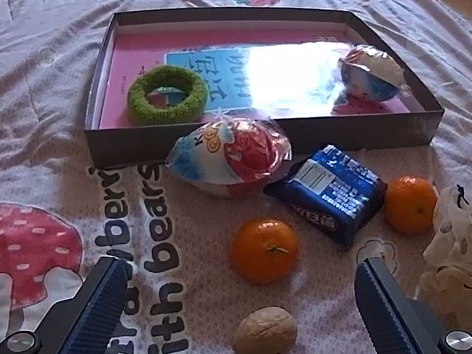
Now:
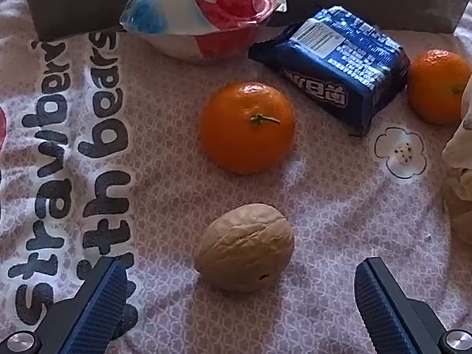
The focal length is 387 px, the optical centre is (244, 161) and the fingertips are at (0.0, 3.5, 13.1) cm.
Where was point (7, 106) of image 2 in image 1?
[79, 226]
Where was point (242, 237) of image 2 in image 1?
[264, 330]
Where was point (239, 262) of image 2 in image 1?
[262, 346]
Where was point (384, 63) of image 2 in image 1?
[364, 194]
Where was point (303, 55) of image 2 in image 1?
[303, 194]
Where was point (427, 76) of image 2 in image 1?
[399, 199]
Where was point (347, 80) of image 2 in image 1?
[335, 213]
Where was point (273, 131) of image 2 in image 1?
[283, 256]
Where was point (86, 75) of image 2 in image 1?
[141, 206]
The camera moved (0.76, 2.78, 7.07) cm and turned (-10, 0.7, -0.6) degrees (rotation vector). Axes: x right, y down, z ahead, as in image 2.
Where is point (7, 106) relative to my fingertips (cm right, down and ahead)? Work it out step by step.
Match in image 1: (79, 226)
Lens distortion: too large to triangulate
Depth ≈ 16.5 cm
Right of the camera ≈ -11.8 cm
Down from the camera ≈ -2.7 cm
From the fingertips = (right, down, depth) − fingertips = (-11.8, -2.7, 16.5) − (0.0, 3.5, 13.1) = (-11.8, -6.2, 3.4) cm
Between the fingers? no
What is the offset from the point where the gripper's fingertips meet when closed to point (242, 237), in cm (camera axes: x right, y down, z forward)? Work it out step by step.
Match in image 1: (264, 330)
Lens distortion: too large to triangulate
Depth ≈ 12.1 cm
Right of the camera = (x − centre x) × depth / focal length = (242 − 244) × 12.1 / 387 = -0.1 cm
Down from the camera = (y − centre y) × depth / focal length = (237 − 161) × 12.1 / 387 = 2.4 cm
From the fingertips = (right, down, depth) − fingertips = (-0.1, 2.4, 12.1) − (0.0, 3.5, 13.1) = (-0.1, -1.1, -1.0) cm
Between the fingers? maybe
